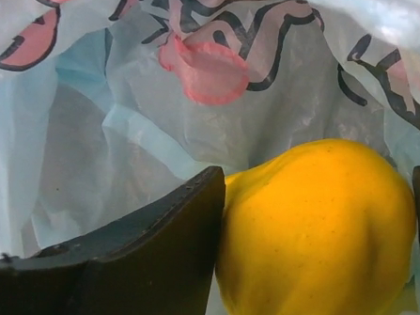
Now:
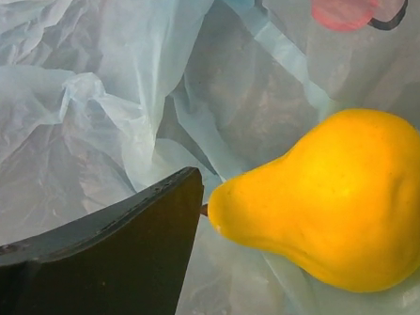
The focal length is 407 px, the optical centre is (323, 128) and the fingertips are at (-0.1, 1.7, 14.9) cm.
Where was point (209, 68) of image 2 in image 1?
[64, 170]
